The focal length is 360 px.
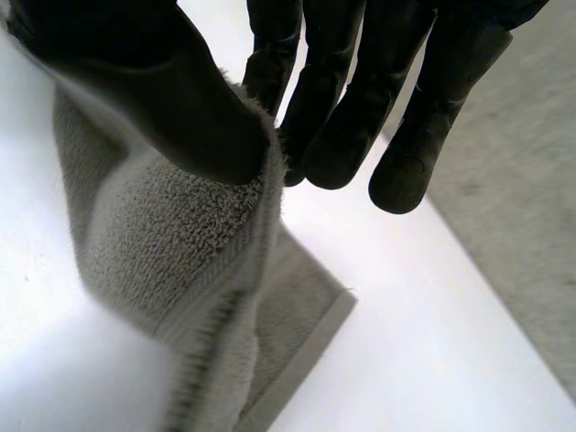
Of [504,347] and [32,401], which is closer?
[32,401]

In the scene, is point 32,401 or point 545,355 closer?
point 32,401

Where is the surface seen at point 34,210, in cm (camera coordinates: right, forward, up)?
(-19.0, 26.5, 0.4)

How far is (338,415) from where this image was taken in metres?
0.32

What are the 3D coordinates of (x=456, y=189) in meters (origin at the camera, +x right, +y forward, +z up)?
(0.299, 0.642, 0.046)

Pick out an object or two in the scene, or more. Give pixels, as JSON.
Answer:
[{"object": "towel", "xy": [177, 253]}]

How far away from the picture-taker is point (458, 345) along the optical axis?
0.48m

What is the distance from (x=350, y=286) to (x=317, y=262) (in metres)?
0.05

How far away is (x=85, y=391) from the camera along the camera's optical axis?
0.742ft

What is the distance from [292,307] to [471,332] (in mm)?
313

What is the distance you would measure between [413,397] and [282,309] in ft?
0.58

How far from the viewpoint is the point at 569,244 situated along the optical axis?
0.54 m

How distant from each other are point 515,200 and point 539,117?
13.1 cm

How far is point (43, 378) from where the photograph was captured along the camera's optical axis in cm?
21.8

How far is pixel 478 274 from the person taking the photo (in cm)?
62.7

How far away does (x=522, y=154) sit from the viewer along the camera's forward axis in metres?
0.56

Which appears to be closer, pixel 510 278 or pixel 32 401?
pixel 32 401

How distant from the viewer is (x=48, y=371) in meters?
0.22
